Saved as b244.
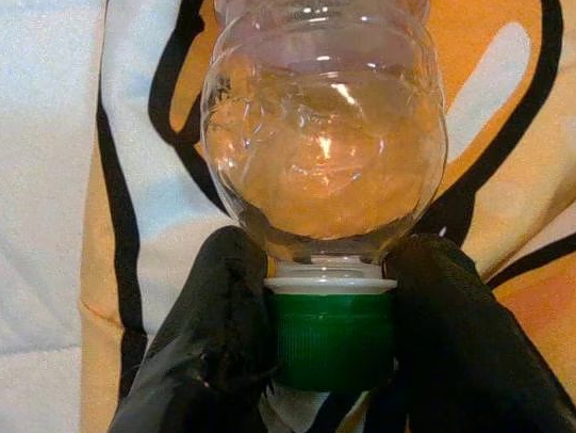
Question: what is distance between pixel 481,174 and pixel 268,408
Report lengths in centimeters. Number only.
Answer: 7.6

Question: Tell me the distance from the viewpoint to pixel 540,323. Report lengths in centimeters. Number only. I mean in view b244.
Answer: 9.0

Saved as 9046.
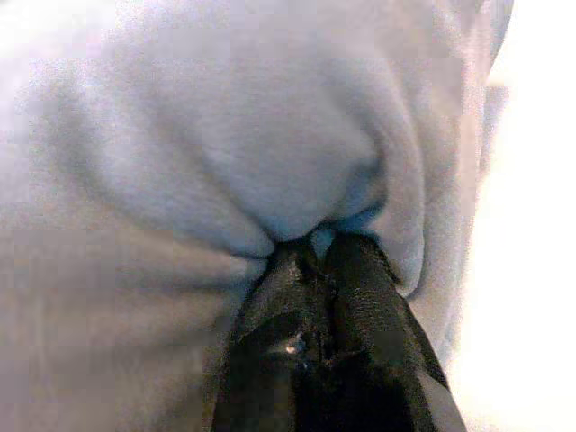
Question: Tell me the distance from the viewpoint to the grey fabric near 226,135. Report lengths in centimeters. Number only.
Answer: 6.5

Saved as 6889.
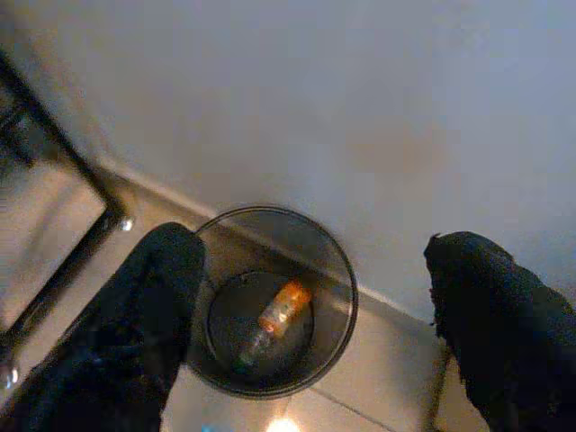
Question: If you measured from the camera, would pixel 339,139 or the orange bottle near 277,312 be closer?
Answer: pixel 339,139

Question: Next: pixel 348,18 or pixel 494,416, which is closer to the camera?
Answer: pixel 494,416

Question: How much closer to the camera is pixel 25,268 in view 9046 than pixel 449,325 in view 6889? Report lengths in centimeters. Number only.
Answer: 3.0

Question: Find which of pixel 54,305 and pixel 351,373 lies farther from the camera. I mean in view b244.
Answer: pixel 54,305

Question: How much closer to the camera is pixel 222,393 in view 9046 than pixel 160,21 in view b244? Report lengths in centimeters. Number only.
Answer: 5.2

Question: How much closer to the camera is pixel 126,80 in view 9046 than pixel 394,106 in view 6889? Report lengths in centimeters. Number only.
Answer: 20.9

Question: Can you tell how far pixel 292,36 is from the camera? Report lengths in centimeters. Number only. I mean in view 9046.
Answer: 6.5

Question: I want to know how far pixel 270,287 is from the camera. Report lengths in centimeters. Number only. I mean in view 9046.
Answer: 7.4

